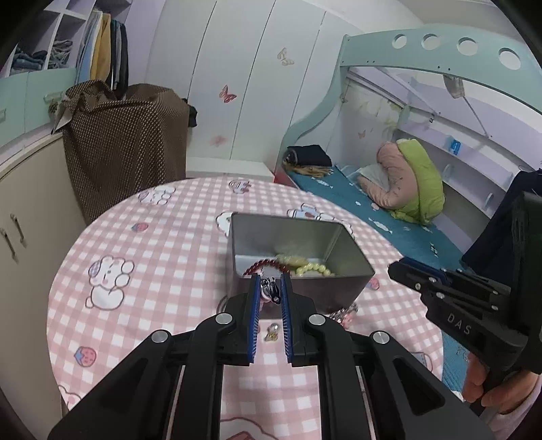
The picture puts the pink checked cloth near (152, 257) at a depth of 23 centimetres.
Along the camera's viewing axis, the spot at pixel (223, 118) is 135 centimetres out.
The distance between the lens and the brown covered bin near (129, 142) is 60 centimetres.
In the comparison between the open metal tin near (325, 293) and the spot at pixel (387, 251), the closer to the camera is the open metal tin near (325, 293).
